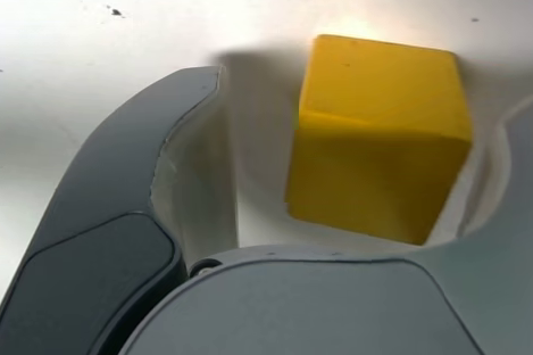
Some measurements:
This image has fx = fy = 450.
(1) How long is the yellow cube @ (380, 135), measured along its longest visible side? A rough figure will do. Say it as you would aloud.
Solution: Five centimetres.
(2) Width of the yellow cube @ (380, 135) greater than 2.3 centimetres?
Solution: Yep.
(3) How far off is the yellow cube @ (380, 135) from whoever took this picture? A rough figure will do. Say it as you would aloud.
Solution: Ten centimetres.
